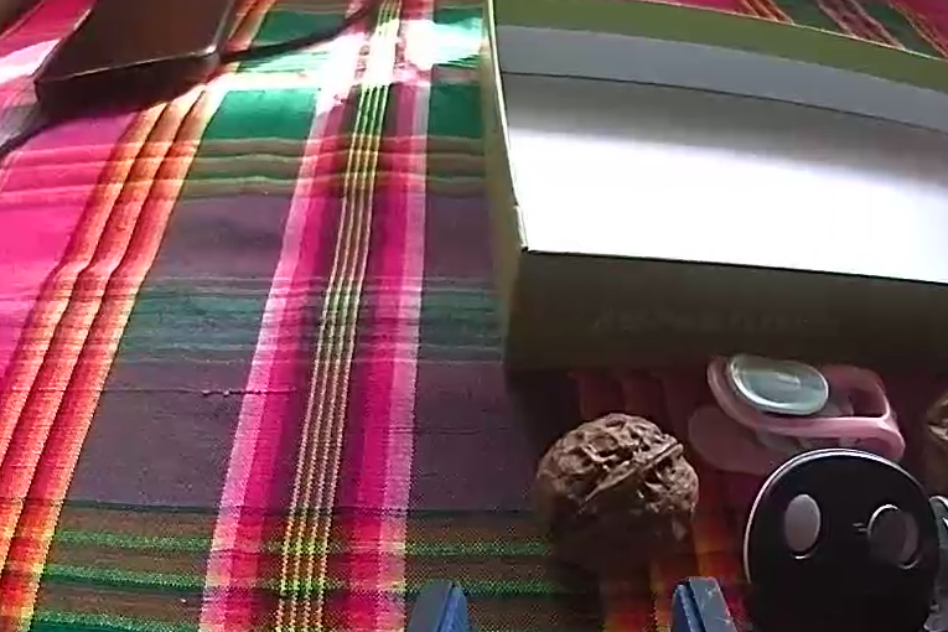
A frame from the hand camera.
- The walnut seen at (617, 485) lands on which side, left or right, if the image is flipped side-to-side?
- left
- If this photo were printed on thin paper, held up to a light and viewed from the back, on which side would the walnut be: right or left?
- left
